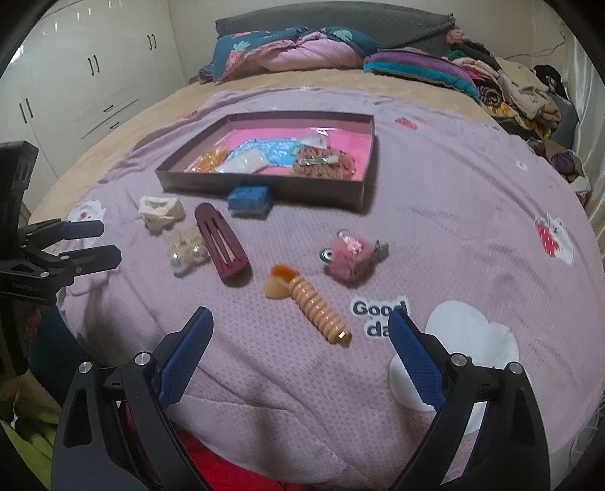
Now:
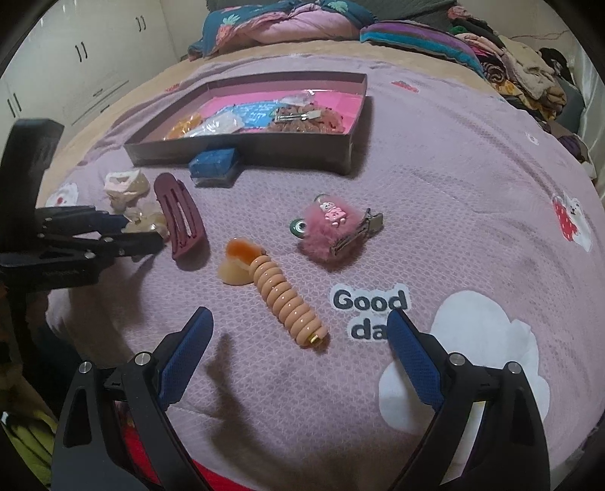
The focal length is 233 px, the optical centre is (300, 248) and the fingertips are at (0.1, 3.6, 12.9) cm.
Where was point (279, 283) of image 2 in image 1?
[313, 296]
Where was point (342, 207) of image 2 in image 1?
[358, 239]
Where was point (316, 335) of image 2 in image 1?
[343, 333]
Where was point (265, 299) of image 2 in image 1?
[303, 309]
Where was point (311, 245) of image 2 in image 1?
[336, 268]
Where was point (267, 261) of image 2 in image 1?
[302, 280]
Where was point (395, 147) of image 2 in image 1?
[398, 185]
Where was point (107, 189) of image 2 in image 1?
[143, 212]
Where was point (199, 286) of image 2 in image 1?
[246, 299]
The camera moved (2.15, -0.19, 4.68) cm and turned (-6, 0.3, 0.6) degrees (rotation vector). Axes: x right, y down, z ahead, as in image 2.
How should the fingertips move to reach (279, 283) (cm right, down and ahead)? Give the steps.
Match in image 1: (313, 296)
Lens distortion: small
With the camera's turn undone = (313, 296) rotated by (6, -0.3, -0.6) degrees = (312, 271)
Disparity in x = 312 - 279 = 33 px
Pixels from centre = 312 - 300 = 12 px
Depth = (focal length * move right - pixels from centre * move ahead) / disparity = (233 * 2.15 - 12 * 4.68) / 33 = (500.95 - 56.16) / 33 = 444.79 / 33 = 13.5 cm
Right of the camera = (x - centre x) * depth / focal length = (279 - 300) * 13.5 / 233 = -1.2 cm
Down from the camera = (y - centre y) * depth / focal length = (283 - 248) * 13.5 / 233 = 2.0 cm
From the fingertips = (right, down, depth) - fingertips = (-1.2, 2.0, 13.5) - (0.1, 3.6, 12.9) = (-1.3, -1.6, 0.6) cm
Between the fingers? maybe
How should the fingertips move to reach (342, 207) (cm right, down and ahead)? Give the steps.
Match in image 1: (358, 239)
Lens distortion: too large to triangulate
Depth by eye ≈ 13.7 cm
Right of the camera = (x - centre x) * depth / focal length = (342 - 300) * 13.7 / 233 = 2.5 cm
Down from the camera = (y - centre y) * depth / focal length = (207 - 248) * 13.7 / 233 = -2.4 cm
From the fingertips = (right, down, depth) - fingertips = (2.5, -2.4, 13.7) - (0.1, 3.6, 12.9) = (2.4, -6.0, 0.8) cm
Between the fingers? no
